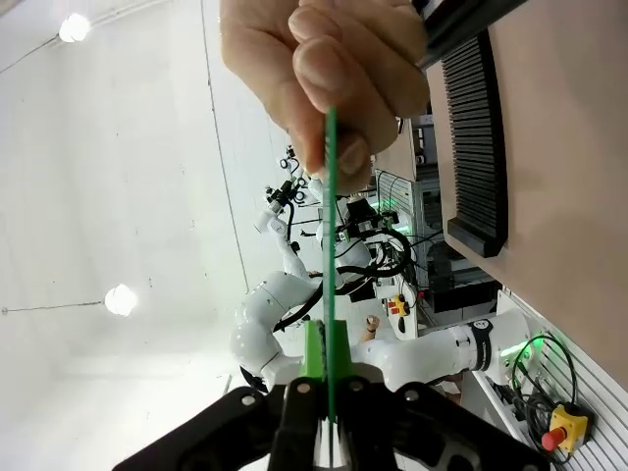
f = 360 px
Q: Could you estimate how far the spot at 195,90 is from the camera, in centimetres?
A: The spot at 195,90 sits about 453 centimetres away.
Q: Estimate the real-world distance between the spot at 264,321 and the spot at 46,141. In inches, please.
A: Around 226 inches, point to point.
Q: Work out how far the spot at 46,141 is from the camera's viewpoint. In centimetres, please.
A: Close to 433 centimetres.
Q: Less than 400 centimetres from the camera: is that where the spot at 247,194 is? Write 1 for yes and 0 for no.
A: 0
